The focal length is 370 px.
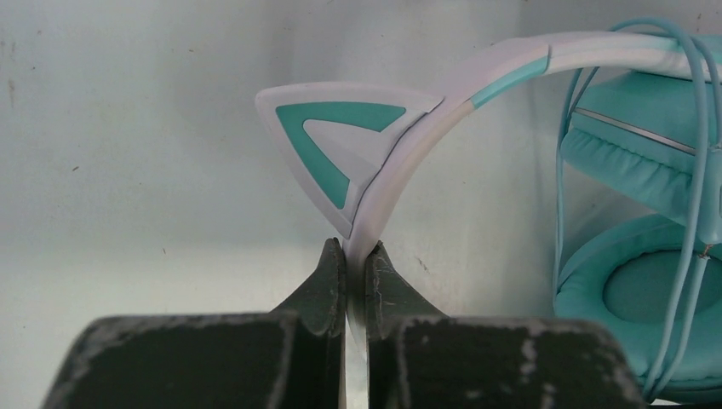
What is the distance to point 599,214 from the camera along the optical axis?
19.6 centimetres

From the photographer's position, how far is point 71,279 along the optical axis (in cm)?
18.3

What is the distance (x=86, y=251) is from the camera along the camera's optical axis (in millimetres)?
181

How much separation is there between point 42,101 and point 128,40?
5.0 cm

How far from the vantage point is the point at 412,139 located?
109mm

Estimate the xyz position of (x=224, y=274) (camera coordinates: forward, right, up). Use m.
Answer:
(0.188, -0.071, -0.036)

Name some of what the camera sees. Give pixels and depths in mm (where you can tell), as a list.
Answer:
- thin teal cable (700, 170)
- white headband (400, 162): 112 mm
- teal-edged cat ear (341, 145): 112 mm

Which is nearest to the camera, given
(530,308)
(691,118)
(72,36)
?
(691,118)

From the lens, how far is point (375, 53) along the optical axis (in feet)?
0.580

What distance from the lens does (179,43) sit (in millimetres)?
170

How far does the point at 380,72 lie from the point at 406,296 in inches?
4.93

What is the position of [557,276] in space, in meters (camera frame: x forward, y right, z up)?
(0.195, 0.104, -0.038)

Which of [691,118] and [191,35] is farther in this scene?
[191,35]

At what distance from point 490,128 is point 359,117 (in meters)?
0.103

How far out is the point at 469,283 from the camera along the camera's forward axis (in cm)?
19.7

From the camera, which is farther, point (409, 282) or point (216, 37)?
point (409, 282)

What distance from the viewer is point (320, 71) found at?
17.6 centimetres

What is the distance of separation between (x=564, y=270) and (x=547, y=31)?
4.77 inches
